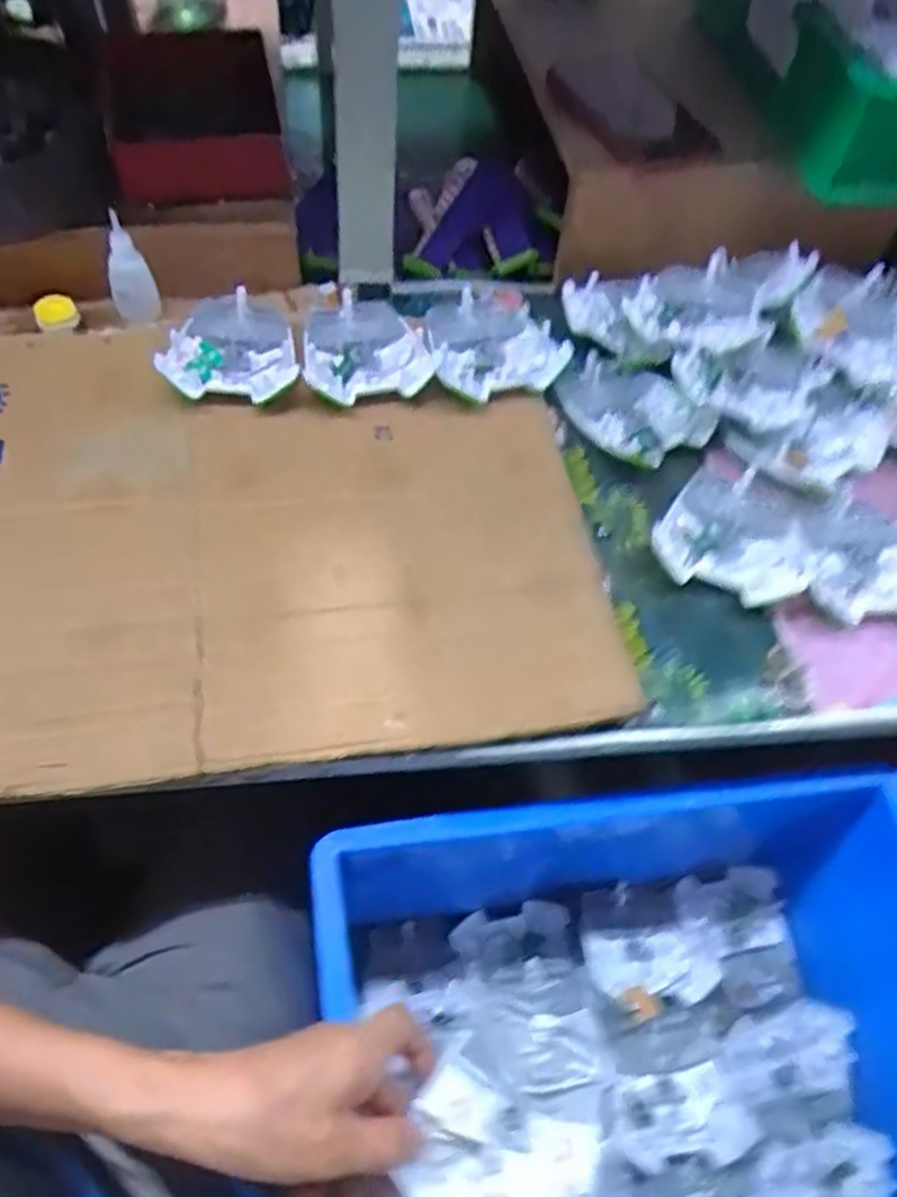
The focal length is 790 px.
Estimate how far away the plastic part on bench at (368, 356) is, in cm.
61.0
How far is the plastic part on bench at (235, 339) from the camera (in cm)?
59.3
